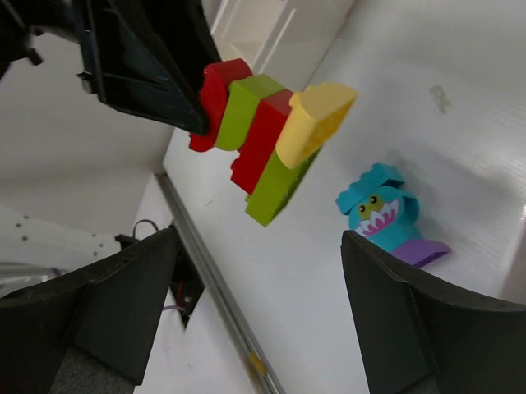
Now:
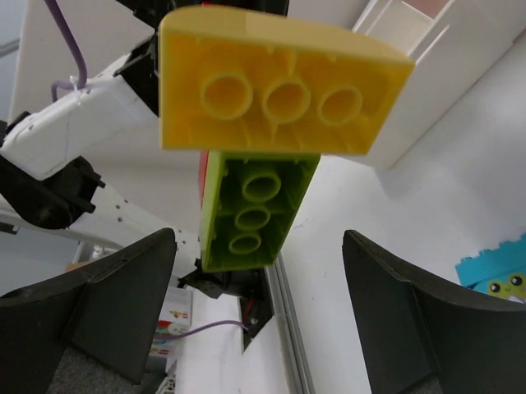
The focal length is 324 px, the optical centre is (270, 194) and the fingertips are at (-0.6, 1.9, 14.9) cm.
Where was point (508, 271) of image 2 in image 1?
[368, 194]
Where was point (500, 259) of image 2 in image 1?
[362, 188]
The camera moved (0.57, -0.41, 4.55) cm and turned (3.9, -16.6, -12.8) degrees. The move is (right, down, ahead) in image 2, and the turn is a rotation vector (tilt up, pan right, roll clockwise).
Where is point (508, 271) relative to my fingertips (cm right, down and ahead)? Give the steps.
Same point in image 1: (368, 194)
Lens distortion: small, but there's too little parallax to triangulate reliably
Depth by eye ≈ 22.8 cm
Right of the camera ≈ 17.0 cm
Down from the camera ≈ 5.5 cm
Offset = (right, down, depth) − fingertips = (17.0, 5.5, 22.8) − (-0.6, 1.9, 14.9) = (17.6, 3.6, 7.9) cm
Between the fingers? no
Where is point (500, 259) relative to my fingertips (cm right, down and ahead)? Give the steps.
Same point in image 1: (362, 188)
Lens distortion: small, but there's too little parallax to triangulate reliably
Depth by eye ≈ 23.4 cm
Right of the camera ≈ 16.9 cm
Down from the camera ≈ 4.8 cm
Offset = (right, down, depth) − fingertips = (16.9, 4.8, 23.4) − (-0.6, 1.9, 14.9) = (17.5, 2.9, 8.5) cm
Between the fingers? no
